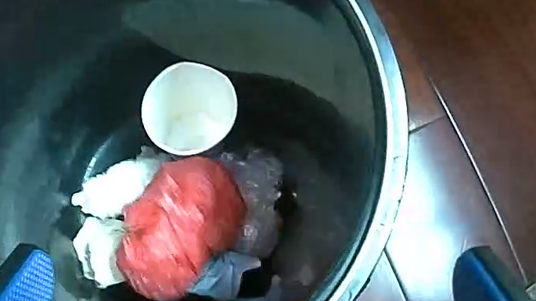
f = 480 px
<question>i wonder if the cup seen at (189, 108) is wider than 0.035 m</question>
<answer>Yes</answer>
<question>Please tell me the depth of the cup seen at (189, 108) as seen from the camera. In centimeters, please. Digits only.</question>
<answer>35</answer>
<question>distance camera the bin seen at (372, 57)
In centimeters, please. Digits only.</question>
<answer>20</answer>
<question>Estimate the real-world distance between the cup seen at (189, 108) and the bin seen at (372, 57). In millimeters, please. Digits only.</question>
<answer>183</answer>
